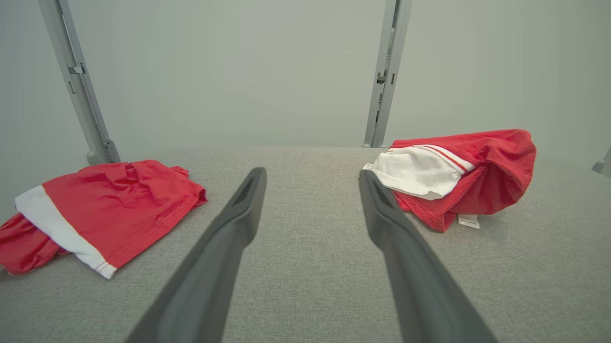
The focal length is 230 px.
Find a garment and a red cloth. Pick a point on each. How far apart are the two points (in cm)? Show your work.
Garment: pixel (461, 174), depth ~ 28.8 cm
Red cloth: pixel (499, 151), depth ~ 26.2 cm
Difference across the image ~ 4.0 cm
Depth difference = 28.8 - 26.2 = 2.6 cm
Distance = sqrt(difference across the image**2 + depth difference**2) = sqrt(4.0**2 + 2.6**2) = 4.8 cm
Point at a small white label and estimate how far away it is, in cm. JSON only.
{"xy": [468, 219], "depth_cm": 30.9}
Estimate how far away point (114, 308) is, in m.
0.20
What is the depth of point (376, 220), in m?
0.08
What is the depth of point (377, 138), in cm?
88.7
